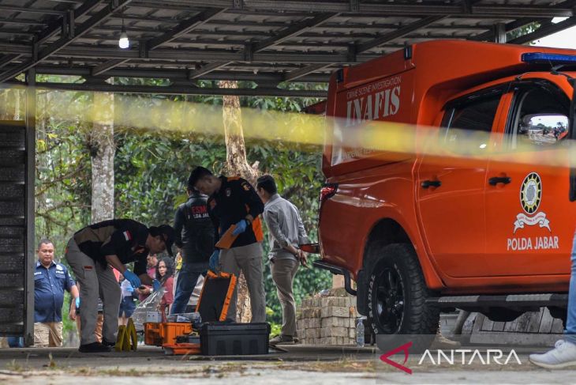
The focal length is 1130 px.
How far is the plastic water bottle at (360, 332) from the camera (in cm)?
1300.8
